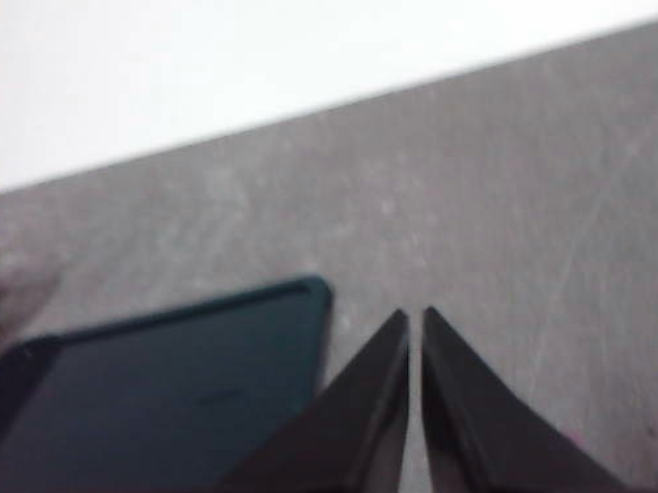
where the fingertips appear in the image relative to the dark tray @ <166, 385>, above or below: Above
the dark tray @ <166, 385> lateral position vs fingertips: Left: 15.8cm
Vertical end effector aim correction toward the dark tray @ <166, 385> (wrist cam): Down
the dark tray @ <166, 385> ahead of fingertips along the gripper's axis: 20.5cm
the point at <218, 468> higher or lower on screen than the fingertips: Lower
